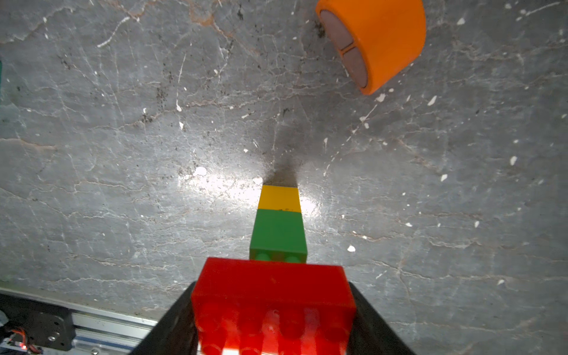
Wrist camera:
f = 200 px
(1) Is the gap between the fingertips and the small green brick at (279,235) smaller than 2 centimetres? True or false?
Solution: False
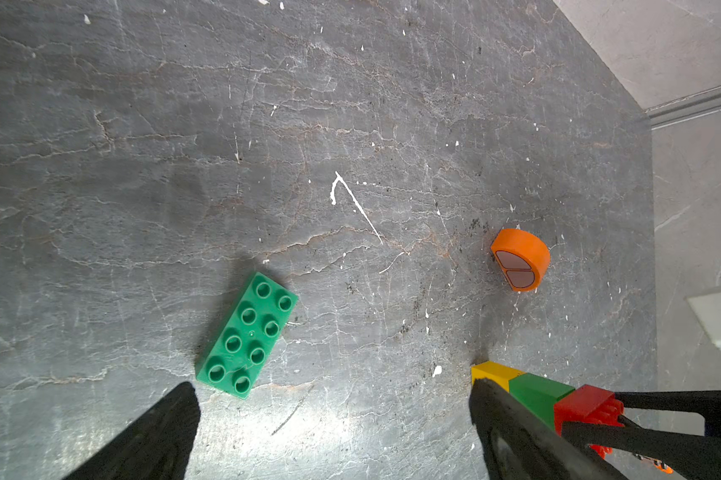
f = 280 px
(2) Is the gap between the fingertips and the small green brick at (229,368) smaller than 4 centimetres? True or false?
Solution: False
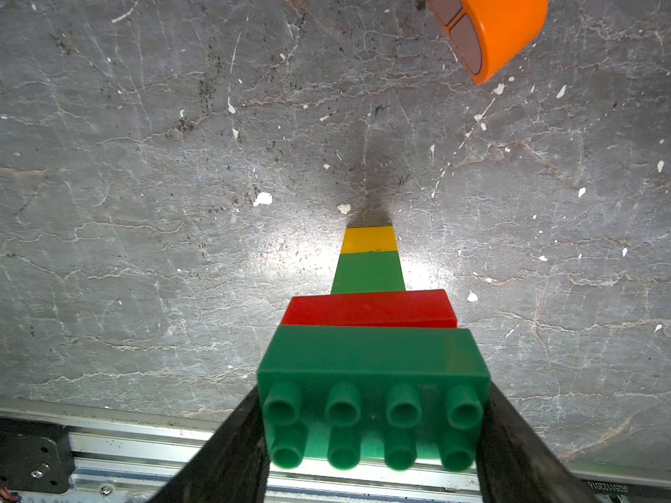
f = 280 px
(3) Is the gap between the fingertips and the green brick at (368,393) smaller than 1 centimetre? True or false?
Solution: False
